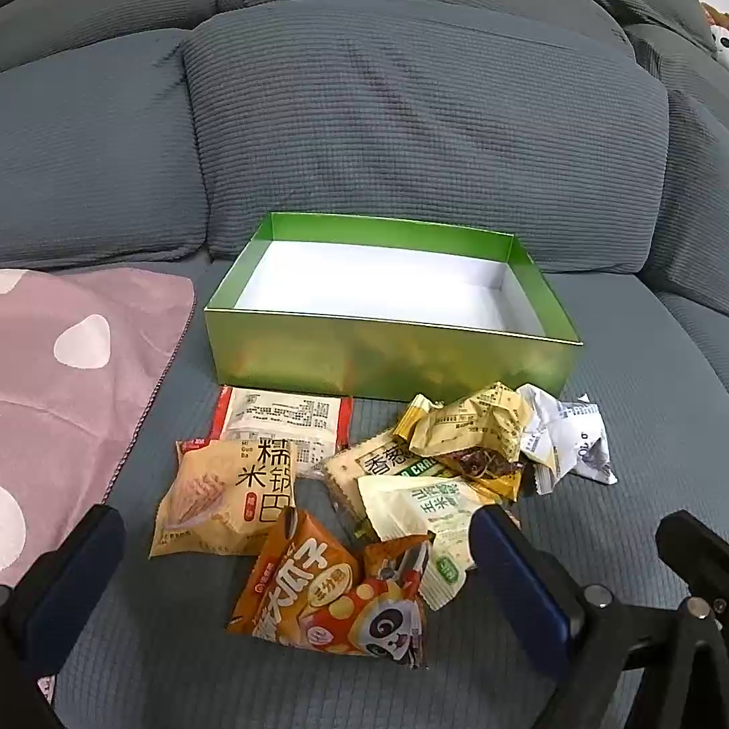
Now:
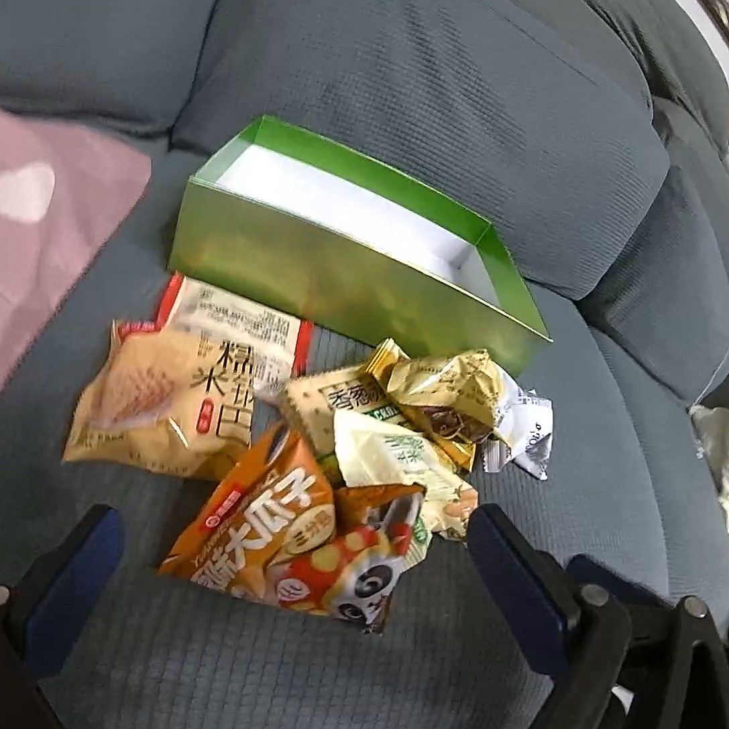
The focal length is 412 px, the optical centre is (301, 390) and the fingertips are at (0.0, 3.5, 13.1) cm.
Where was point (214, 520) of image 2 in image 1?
[260, 586]
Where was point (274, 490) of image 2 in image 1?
[294, 559]
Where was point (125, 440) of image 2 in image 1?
[191, 534]
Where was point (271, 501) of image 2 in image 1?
[294, 567]
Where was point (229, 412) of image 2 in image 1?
[269, 499]
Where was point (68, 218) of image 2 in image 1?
[128, 357]
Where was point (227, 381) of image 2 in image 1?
[265, 474]
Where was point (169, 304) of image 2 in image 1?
[222, 415]
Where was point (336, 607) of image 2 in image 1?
[364, 647]
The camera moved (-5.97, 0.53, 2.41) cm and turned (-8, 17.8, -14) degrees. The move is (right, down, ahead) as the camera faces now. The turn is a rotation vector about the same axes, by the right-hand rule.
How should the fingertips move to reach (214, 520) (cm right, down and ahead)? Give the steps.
Match in image 1: (260, 586)
Lens distortion: large, but it mostly cancels out here
Without the rotation = (260, 586) rotated by (8, -17.8, 14) degrees = (86, 503)
Parallax in x = 86 - 214 = -128 px
Pixels from centre = 86 - 301 = -215 px
Depth = (focal length * move right - pixels from centre * move ahead) / parallax = (412 * (-5.97) - (-215) * 2.41) / (-128) = (-2459.64 - (-518.15)) / (-128) = -1941.49 / (-128) = 15.2 cm
Right of the camera ~ -3.4 cm
Down from the camera ~ 5.0 cm
Offset = (right, down, depth) - fingertips = (-3.4, 5.0, 15.2) - (0.0, 3.5, 13.1) = (-3.4, 1.5, 2.1) cm
Between the fingers? no
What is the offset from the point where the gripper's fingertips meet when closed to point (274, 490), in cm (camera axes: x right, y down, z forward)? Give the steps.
Match in image 1: (294, 559)
Lens distortion: small
Without the rotation = (294, 559) rotated by (8, -17.8, 14) degrees = (130, 482)
Parallax in x = 130 - 274 = -144 px
Pixels from centre = 130 - 301 = -171 px
Depth = (focal length * move right - pixels from centre * move ahead) / parallax = (412 * (-5.97) - (-171) * 2.41) / (-144) = (-2459.64 - (-412.11)) / (-144) = -2047.53 / (-144) = 14.2 cm
Right of the camera = (x - centre x) * depth / focal length = (274 - 301) * 14.2 / 412 = -0.9 cm
Down from the camera = (y - centre y) * depth / focal length = (490 - 390) * 14.2 / 412 = 3.4 cm
Offset = (right, down, depth) - fingertips = (-0.9, 3.4, 14.2) - (0.0, 3.5, 13.1) = (-0.9, -0.1, 1.1) cm
Between the fingers? maybe
